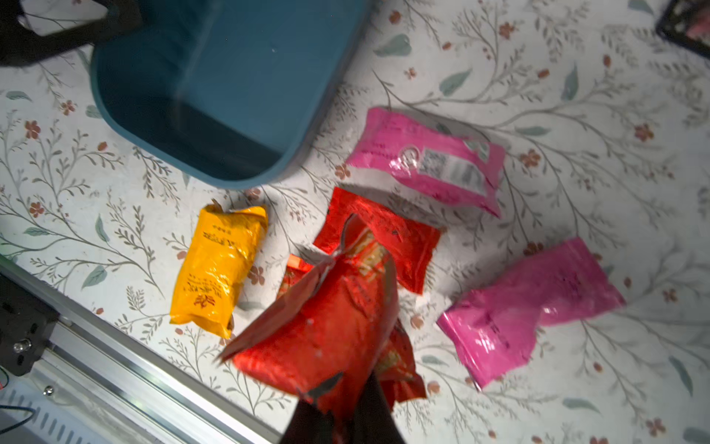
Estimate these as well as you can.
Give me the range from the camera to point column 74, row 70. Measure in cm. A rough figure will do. about 25 cm
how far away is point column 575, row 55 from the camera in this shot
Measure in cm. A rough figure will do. about 21 cm
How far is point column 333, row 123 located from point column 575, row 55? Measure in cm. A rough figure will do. about 22 cm
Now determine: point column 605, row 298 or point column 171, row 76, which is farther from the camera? point column 171, row 76
